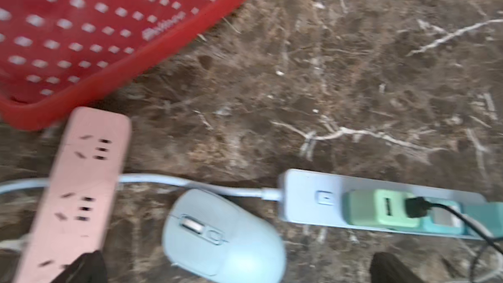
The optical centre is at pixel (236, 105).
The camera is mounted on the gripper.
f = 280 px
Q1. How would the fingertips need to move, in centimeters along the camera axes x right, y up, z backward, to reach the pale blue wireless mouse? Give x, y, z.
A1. -1.1, -4.7, -12.4

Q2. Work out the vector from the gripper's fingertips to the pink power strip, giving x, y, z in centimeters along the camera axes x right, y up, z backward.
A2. -11.7, -2.8, -10.4

